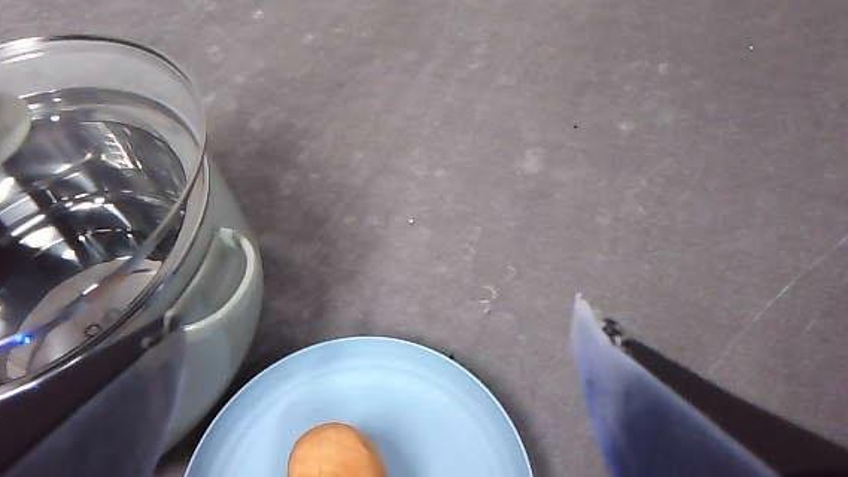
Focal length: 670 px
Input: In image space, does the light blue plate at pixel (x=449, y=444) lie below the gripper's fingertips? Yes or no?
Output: Yes.
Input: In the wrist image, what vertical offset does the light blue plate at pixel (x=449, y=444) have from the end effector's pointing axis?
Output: I'd say 20.9 cm down.
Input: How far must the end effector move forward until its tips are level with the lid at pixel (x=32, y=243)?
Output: Something like 33.1 cm.
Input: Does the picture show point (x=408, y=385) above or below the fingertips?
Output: Point (x=408, y=385) appears below the fingertips in the picture.
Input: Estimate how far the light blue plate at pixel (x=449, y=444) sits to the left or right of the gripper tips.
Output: Probably 4.0 cm to the right.
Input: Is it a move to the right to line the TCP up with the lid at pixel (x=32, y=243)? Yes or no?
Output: No.
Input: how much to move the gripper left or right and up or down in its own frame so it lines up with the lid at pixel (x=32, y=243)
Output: Move the gripper 25.4 cm to the left and 13.4 cm down.
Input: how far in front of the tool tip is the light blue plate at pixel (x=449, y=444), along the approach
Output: Around 20.6 cm to go.
